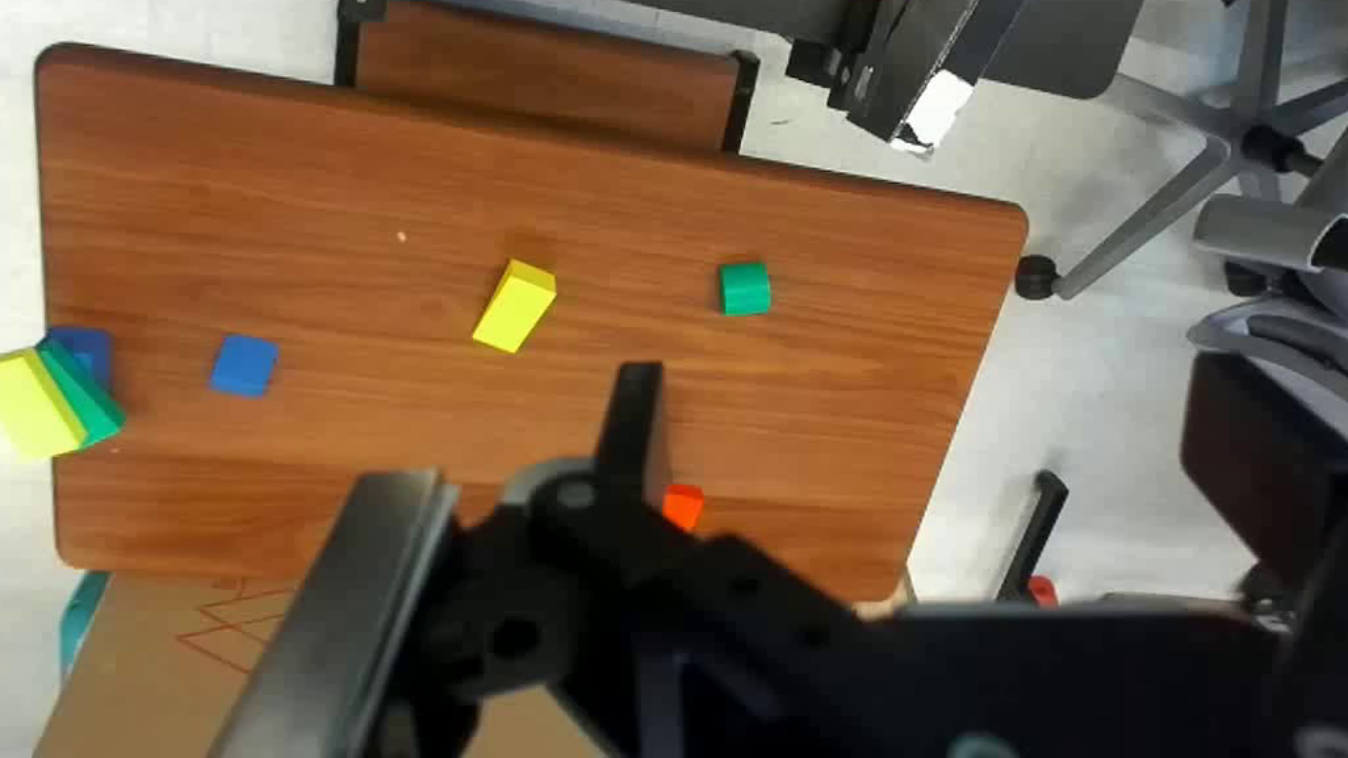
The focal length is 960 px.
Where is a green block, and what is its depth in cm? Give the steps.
Pixel: (92, 405)
Edge pixels: (67, 351), (105, 438)
Size in the image = sqrt((105 - 67)**2 + (438 - 351)**2) = 95 px
Physical size ~ 5.2 cm
Distance from the camera = focal length * physical size / size in the image = 960 * 5.2 / 95 = 52.5 cm
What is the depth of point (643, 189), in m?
0.58
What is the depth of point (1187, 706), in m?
0.08
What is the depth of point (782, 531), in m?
0.71
